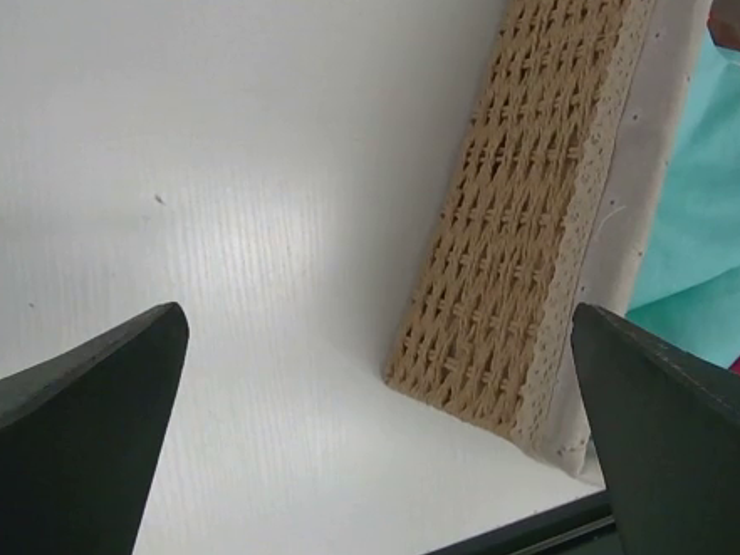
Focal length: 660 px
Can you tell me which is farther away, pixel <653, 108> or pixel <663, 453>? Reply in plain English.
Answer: Pixel <653, 108>, it's more distant.
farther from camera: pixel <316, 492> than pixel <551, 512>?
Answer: No.
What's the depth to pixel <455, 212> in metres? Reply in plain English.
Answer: It's roughly 0.448 m from the lens.
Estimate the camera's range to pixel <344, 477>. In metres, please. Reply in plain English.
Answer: About 0.453 m.
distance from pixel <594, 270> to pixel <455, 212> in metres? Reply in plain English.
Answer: Somewhere around 0.145 m.
